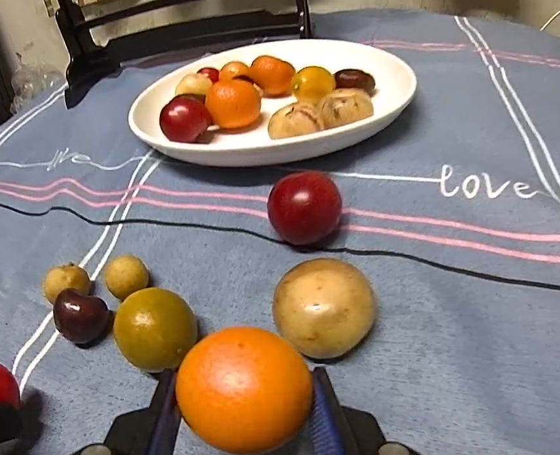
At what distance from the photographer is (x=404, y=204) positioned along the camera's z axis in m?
0.239

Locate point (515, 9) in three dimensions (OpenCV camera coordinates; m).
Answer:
(0.659, -0.626, 0.843)

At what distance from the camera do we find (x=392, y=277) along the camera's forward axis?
197mm

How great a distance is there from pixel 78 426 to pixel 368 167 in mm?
237

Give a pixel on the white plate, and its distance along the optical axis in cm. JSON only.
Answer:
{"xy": [382, 112], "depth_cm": 26.4}

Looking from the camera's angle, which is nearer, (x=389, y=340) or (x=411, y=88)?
(x=389, y=340)

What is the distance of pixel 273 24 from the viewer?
1.578 ft

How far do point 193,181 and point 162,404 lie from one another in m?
0.215

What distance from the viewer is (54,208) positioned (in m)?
0.284

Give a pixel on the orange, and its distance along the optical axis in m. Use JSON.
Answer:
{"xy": [244, 399], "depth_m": 0.094}

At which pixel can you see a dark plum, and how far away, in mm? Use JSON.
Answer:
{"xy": [81, 314], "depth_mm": 183}

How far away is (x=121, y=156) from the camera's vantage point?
0.334 meters

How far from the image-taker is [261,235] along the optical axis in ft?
0.776

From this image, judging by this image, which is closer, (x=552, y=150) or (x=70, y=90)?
(x=552, y=150)

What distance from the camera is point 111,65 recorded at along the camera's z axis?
1.779 feet

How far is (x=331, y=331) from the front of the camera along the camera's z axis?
0.518 feet

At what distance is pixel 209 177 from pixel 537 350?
241 millimetres

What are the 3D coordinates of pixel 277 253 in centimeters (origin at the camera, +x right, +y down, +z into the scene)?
(-0.1, 1.4, 22.3)

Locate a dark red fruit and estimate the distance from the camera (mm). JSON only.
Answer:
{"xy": [304, 208], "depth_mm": 208}

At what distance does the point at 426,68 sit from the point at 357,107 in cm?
17.2

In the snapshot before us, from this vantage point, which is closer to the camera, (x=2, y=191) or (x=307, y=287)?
(x=307, y=287)
